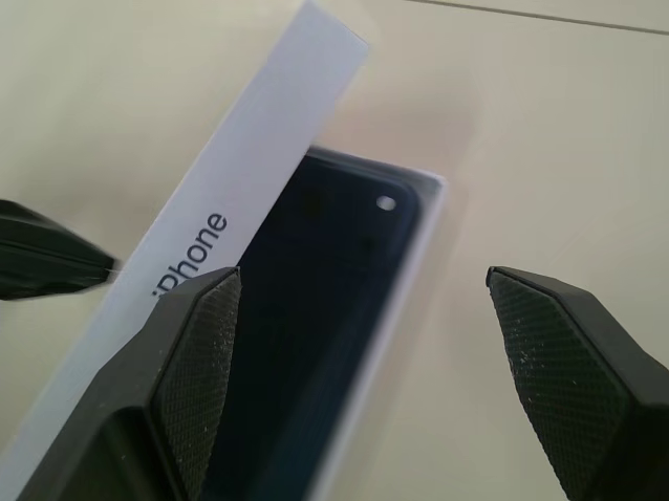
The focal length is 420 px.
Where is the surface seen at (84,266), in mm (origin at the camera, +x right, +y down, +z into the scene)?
(-84, 5, 136)

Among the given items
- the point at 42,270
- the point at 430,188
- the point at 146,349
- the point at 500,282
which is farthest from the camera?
the point at 430,188

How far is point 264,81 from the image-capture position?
0.133 meters

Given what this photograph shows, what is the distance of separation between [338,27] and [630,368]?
131 mm

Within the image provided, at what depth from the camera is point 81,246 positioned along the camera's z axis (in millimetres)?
138

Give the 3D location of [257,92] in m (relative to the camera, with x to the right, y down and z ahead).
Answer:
(-0.025, -0.051, 0.133)

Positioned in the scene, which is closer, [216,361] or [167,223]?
[216,361]

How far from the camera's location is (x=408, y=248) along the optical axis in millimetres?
171

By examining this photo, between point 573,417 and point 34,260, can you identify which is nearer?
point 573,417

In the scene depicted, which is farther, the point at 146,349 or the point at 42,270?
the point at 42,270

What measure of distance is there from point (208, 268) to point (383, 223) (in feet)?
0.259

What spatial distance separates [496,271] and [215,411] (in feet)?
0.232

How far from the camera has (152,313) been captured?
7.2 centimetres

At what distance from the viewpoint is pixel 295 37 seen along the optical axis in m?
0.136

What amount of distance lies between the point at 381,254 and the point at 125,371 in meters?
0.123

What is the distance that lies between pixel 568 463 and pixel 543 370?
16 mm

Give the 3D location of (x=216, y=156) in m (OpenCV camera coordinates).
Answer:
(-0.037, -0.029, 0.129)

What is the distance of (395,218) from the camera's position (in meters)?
0.175

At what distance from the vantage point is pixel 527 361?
8.4 cm

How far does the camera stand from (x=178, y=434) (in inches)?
2.42

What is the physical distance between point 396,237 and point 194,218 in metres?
0.083

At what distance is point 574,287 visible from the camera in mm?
79

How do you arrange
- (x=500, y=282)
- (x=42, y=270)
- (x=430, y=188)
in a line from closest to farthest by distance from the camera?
(x=500, y=282) < (x=42, y=270) < (x=430, y=188)
